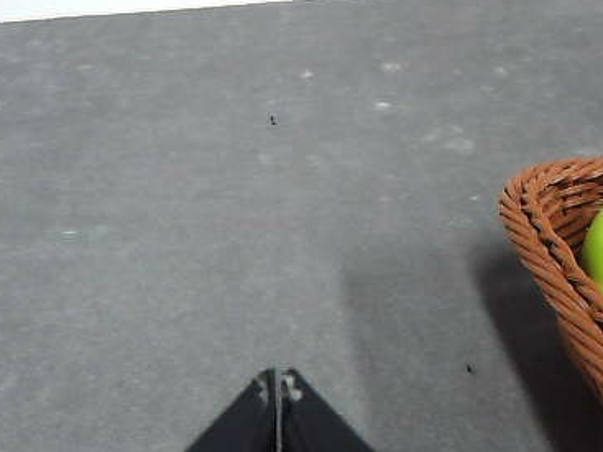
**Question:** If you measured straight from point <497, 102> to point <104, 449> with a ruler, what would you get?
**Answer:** 356 mm.

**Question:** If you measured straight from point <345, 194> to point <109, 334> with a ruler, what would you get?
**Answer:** 158 mm.

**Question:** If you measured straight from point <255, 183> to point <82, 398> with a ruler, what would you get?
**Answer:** 180 mm.

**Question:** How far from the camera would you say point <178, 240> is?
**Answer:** 386 mm.

